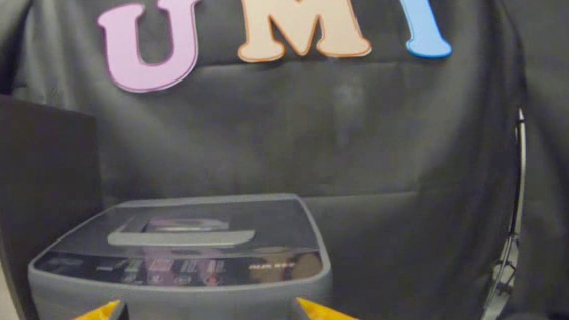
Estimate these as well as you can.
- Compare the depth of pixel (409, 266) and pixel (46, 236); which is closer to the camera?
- pixel (46, 236)
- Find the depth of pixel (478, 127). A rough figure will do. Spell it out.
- eighty-two centimetres
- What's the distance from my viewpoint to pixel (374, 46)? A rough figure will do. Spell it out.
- seventy-eight centimetres
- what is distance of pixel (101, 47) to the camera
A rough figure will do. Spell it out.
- seventy-three centimetres
